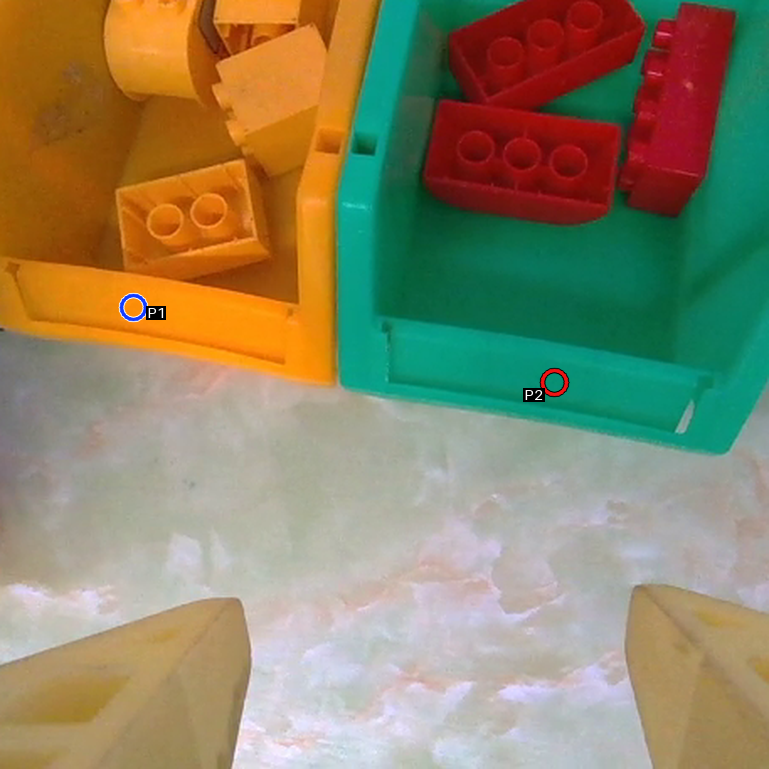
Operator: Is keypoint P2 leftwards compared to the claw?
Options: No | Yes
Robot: No
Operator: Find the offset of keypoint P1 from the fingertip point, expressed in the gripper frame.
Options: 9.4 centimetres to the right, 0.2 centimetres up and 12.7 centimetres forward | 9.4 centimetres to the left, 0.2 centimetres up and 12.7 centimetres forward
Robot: 9.4 centimetres to the left, 0.2 centimetres up and 12.7 centimetres forward
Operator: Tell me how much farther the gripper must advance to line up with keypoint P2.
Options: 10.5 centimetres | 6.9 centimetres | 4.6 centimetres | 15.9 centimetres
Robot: 10.5 centimetres
